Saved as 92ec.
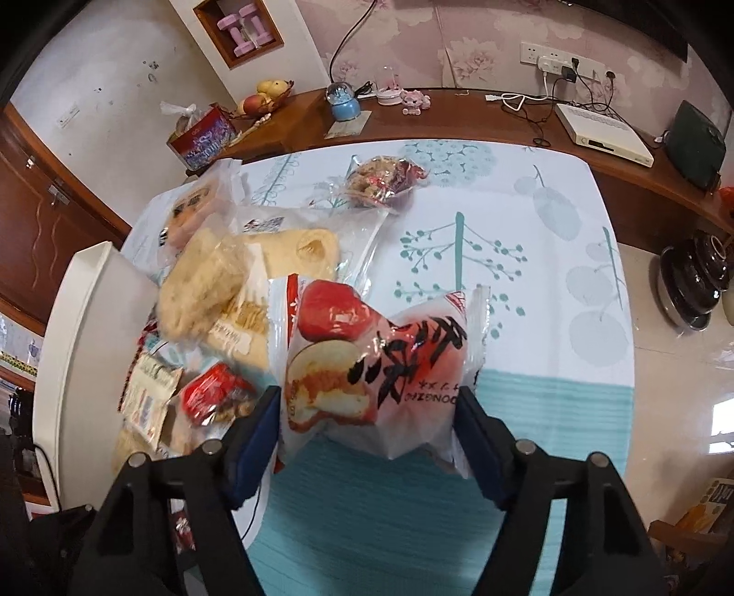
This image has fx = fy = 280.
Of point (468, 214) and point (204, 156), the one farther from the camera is point (204, 156).
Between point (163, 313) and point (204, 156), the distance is 88.4cm.
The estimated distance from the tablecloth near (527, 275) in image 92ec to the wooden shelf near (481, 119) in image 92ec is 81.0cm.
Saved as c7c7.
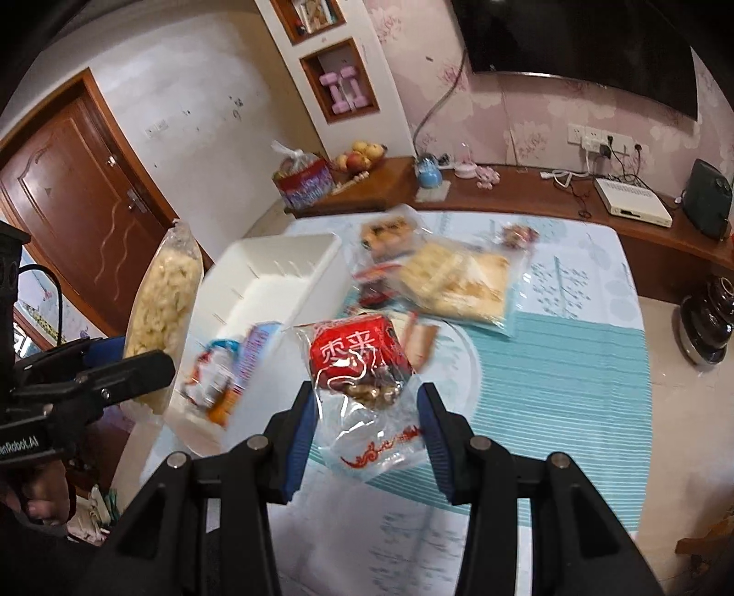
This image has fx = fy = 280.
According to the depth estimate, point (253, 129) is 186.1cm from the camera.
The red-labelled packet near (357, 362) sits 12.4cm from the camera.
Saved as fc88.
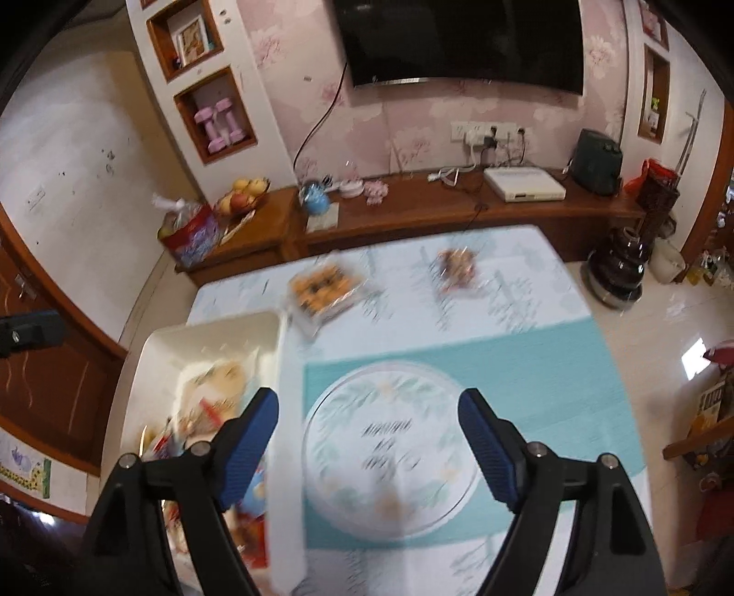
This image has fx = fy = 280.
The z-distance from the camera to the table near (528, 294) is 35.0cm.
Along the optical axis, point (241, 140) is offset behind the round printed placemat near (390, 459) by 68.2cm.
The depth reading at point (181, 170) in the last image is 204.0cm.
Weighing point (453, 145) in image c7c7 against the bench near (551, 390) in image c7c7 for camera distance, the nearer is the bench near (551, 390) in image c7c7.
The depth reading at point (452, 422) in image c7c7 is 8.6cm.
